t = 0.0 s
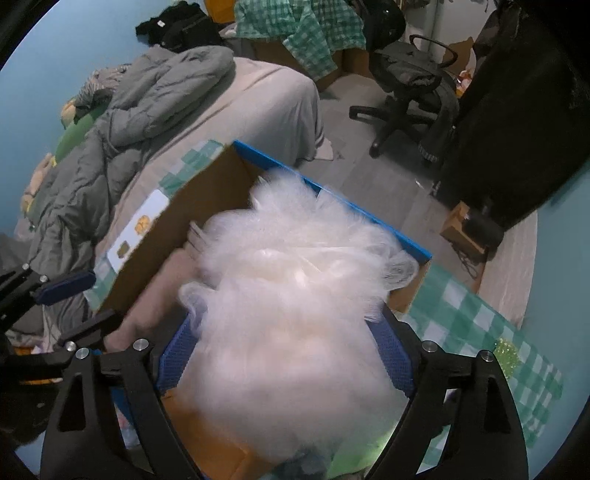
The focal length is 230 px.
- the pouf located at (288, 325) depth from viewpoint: 9.7 cm.
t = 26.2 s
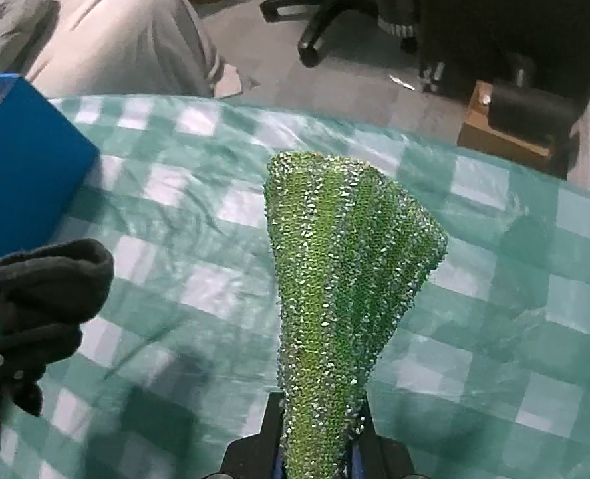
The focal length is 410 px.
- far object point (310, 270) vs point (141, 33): Point (141, 33).
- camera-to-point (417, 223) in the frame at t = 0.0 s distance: 100.6 cm.
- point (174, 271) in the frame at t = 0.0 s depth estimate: 21.0 cm.
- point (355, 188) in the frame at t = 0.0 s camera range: 111.5 cm.
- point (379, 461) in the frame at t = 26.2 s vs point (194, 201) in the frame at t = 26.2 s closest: Point (379, 461) in the frame at t = 26.2 s.
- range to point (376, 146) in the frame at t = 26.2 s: 26.5 cm.
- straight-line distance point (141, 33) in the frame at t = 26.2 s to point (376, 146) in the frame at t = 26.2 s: 102.2 cm.
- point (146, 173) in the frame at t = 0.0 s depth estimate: 73.6 cm.
